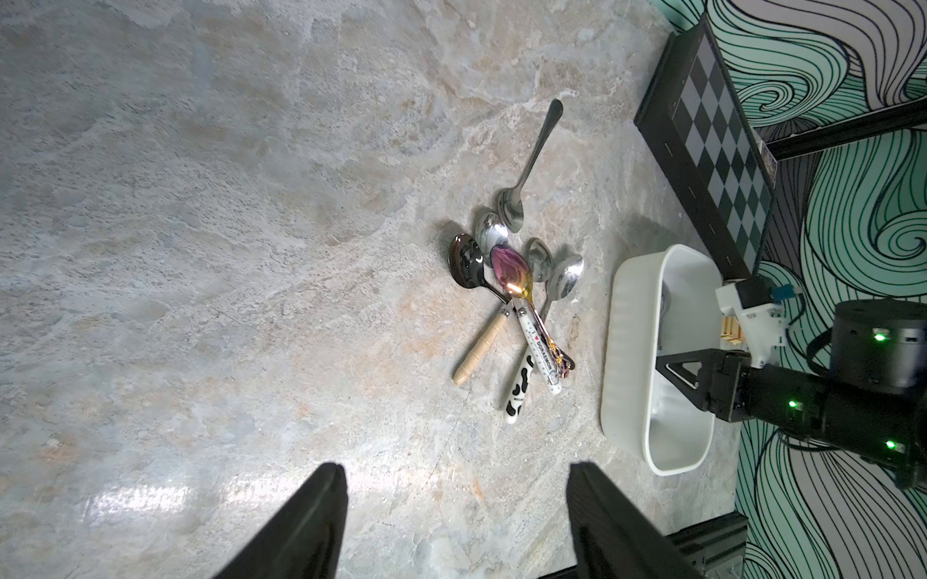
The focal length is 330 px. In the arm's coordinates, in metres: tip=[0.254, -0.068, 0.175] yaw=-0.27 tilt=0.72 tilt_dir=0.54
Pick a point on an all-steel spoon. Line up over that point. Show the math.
All-steel spoon: at (510, 208)
Where the gripper would land: (340, 374)
Error right in the picture ~ 0.155 m
Error up in the picture ~ 0.134 m
Picture right, in the arm's axes = (cos(yaw), sin(yaw)) = (cos(-0.27), sin(-0.27)) = (0.964, -0.267)
Picture up, in the arm's axes = (-sin(yaw), cos(yaw)) = (0.267, 0.964)
Move = error right * picture right + error up * picture up = 0.155 * (0.964, -0.267) + 0.134 * (0.267, 0.964) = (0.185, 0.088) m
Target = tip + move = (0.254, -0.068) + (0.185, 0.088) = (0.439, 0.020) m
Length of the move = sqrt(0.185**2 + 0.088**2) = 0.205 m
Already lined up (within 0.02 m)? 0.205 >= 0.02, so no
